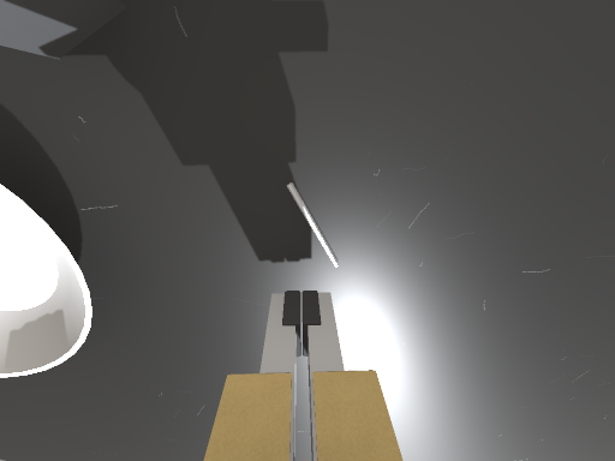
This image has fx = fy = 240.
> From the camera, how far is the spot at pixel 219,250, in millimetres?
140 mm.
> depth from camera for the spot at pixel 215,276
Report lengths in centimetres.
14.8 cm.
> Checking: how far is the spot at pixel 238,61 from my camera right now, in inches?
4.0 in.
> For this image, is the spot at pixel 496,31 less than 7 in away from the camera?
Yes.
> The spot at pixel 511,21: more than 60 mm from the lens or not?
Yes.
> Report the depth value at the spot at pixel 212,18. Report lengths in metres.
0.096 m.
